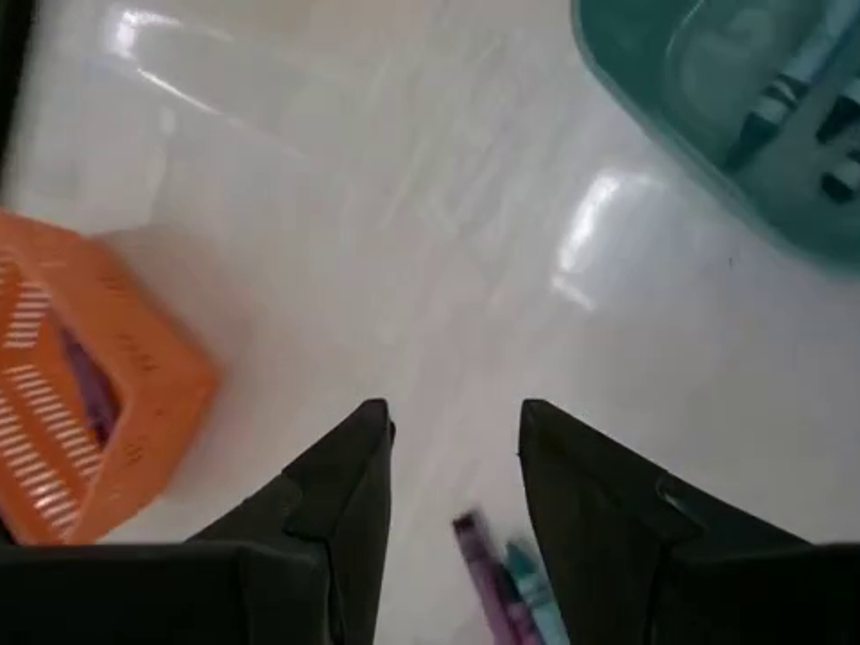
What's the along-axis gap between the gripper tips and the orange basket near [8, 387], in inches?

7.4 in

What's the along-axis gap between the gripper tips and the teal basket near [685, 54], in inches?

3.5 in

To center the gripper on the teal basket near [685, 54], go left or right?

right

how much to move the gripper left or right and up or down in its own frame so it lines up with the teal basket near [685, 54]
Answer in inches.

right by 2.8 in, up by 2.9 in

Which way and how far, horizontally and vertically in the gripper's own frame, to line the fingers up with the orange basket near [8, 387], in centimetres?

left by 22.6 cm, down by 8.2 cm

